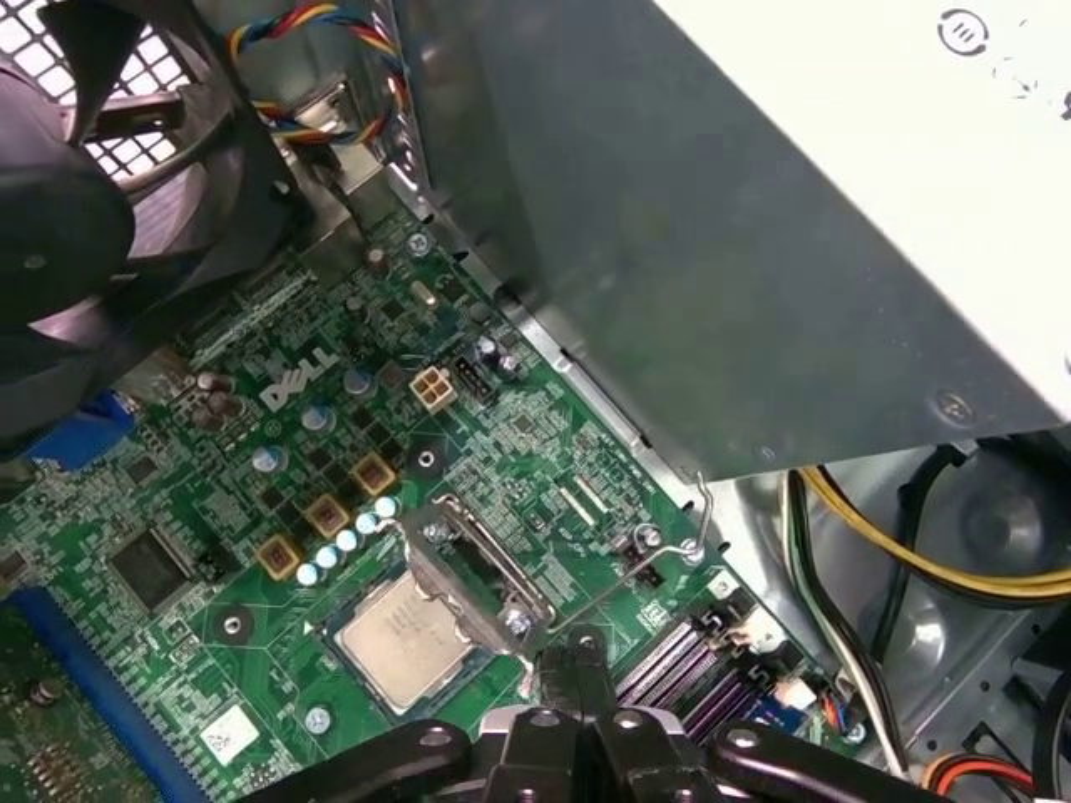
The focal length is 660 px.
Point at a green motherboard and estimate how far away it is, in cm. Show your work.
Pixel: (169, 547)
Edges: (145, 711), (534, 353)
Apparent span = √((534 − 145)² + (711 − 353)²) = 529 px
Real span ≈ 15.9 cm
Depth = focal length × real span / apparent span = 660 × 15.9 / 529 = 19.8 cm
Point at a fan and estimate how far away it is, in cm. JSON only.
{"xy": [109, 263], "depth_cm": 12.7}
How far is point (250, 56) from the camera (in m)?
0.16
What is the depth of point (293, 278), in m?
0.22
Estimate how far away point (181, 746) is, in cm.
19.1
